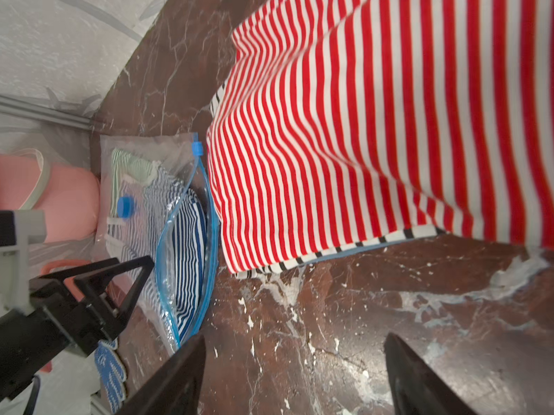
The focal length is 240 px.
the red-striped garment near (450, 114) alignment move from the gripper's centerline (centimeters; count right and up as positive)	[8.1, 7.5]
